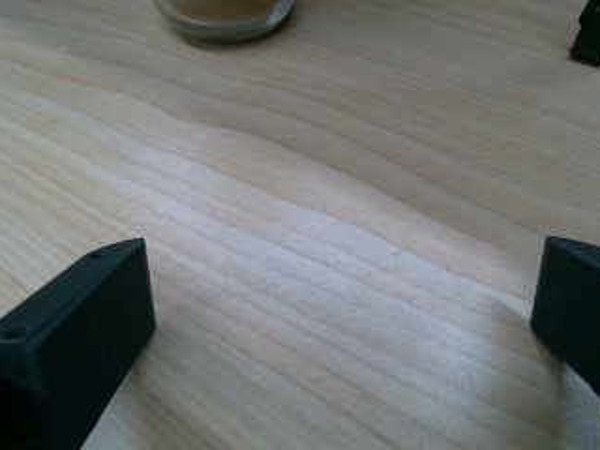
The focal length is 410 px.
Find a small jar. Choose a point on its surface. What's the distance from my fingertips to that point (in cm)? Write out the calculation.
Where the fingertips would meet: pixel (335, 248), depth ≈ 11.2 cm
Small jar: pixel (227, 21), depth ≈ 14.9 cm
Forward = object depth - fingertip depth = 14.9 - 11.2 = 3.7 cm
Right of the fingertips ≈ -3.6 cm
Down from the fingertips ≈ -8.1 cm
Distance = sqrt(forward^2 + right^2 + down^2) = sqrt(3.7^2 + (-3.6)^2 + (-8.1)^2) = 9.6 cm
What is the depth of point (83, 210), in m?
0.108
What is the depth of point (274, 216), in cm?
10.8
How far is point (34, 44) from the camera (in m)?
0.152
